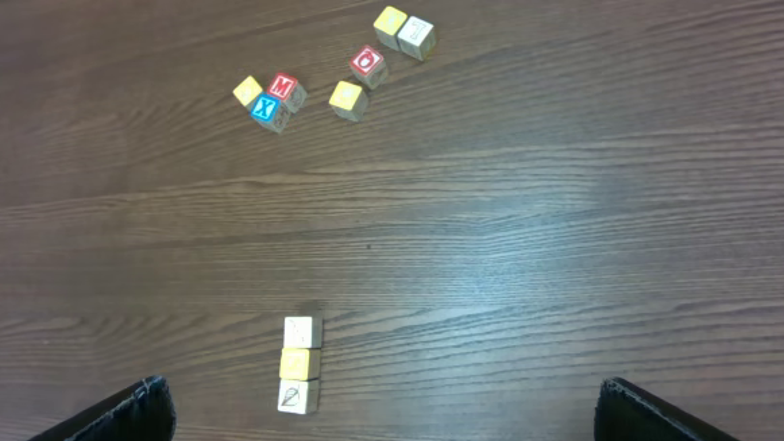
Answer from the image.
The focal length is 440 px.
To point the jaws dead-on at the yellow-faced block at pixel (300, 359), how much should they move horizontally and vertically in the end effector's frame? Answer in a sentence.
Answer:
It's 8 cm to the left and 21 cm down in the gripper's frame.
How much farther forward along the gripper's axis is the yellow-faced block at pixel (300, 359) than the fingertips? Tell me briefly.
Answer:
27 cm forward.
